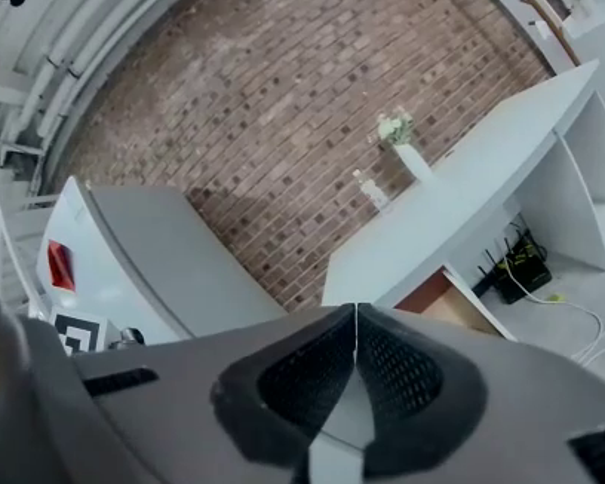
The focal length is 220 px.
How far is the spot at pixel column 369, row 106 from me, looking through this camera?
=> Around 869 mm.
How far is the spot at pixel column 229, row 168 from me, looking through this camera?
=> Around 1047 mm.
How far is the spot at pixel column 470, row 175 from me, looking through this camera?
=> Around 501 mm.
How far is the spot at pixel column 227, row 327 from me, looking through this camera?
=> Around 749 mm.
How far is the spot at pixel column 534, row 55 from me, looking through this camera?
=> Around 572 mm.
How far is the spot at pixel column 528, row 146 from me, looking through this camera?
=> Around 332 mm.
